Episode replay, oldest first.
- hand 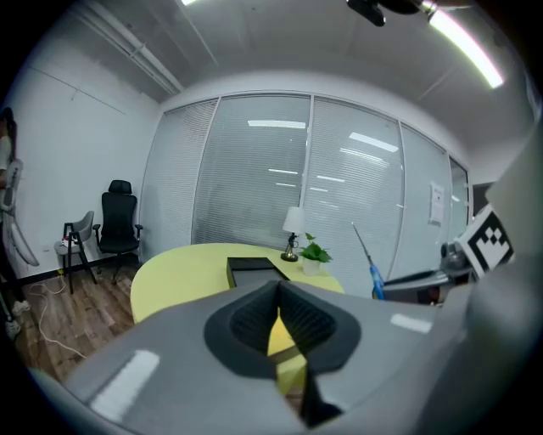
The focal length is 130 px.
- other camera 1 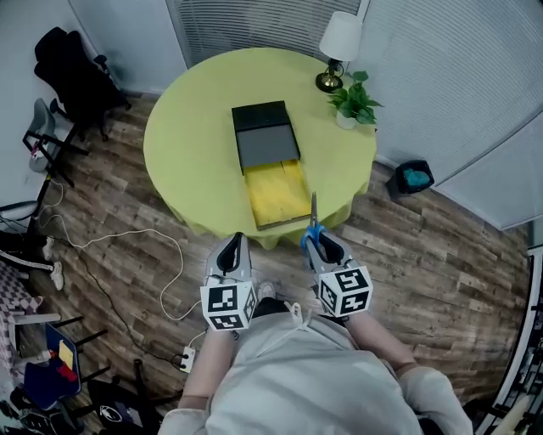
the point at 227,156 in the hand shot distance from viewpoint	1.183 m.
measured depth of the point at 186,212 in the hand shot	1.230 m.
